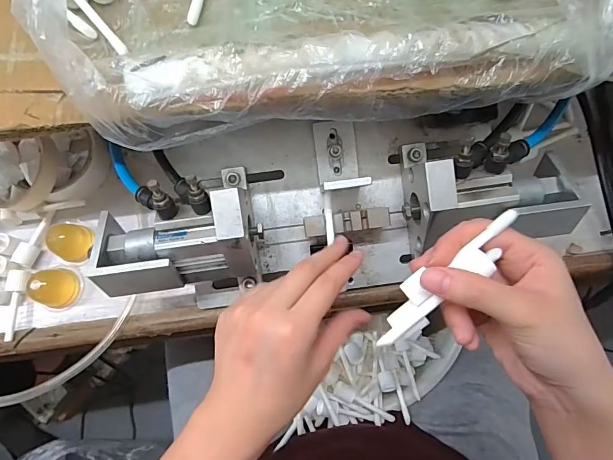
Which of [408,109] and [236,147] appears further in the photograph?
[236,147]

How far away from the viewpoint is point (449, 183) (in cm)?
27.9

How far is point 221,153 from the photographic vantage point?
34.7 centimetres

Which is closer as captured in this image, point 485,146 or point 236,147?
point 485,146

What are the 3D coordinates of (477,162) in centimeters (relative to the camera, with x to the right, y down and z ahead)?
(12.9, -5.1, 29.4)

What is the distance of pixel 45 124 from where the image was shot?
0.260 metres

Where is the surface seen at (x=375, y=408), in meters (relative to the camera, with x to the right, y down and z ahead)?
(0.083, 0.216, 0.470)

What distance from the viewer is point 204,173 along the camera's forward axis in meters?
0.346

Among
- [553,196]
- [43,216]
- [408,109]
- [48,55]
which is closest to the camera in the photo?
[48,55]

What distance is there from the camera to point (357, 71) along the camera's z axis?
0.788 ft

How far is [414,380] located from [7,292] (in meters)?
0.464

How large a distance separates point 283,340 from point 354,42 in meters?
0.188

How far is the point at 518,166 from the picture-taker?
0.391 m

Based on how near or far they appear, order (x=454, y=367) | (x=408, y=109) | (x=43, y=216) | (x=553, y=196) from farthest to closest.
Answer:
(x=454, y=367) > (x=43, y=216) > (x=553, y=196) > (x=408, y=109)

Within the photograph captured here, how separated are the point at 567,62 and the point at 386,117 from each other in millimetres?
112

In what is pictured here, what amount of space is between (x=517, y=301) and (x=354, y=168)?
0.175 metres

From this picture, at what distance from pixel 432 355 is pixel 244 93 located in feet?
1.379

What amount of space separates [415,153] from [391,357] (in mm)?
295

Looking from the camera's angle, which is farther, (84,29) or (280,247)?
(280,247)

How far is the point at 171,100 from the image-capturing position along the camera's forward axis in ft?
0.775

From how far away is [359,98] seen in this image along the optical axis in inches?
9.77

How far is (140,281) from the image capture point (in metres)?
0.297

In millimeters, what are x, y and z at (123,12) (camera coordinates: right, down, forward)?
(-130, -154, 276)
